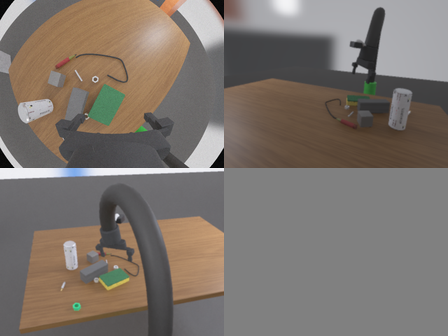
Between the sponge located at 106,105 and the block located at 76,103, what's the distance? 8.7cm
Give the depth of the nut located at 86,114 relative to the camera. 23.7cm
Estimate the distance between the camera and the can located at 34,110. 12.9cm
